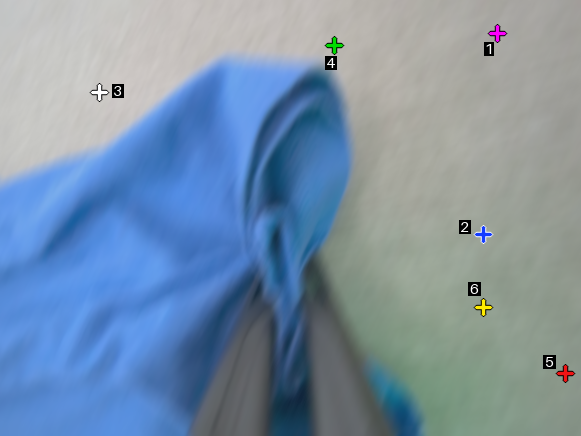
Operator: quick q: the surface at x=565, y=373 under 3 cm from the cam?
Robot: No
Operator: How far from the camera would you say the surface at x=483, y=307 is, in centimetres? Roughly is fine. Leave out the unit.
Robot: 9
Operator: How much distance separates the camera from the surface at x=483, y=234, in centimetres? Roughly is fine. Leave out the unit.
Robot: 9
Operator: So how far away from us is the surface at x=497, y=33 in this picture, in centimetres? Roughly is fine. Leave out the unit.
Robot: 10
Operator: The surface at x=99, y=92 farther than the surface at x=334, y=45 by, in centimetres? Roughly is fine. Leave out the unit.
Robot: 3
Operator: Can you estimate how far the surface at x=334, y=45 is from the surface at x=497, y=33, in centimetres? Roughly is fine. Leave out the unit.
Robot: 6
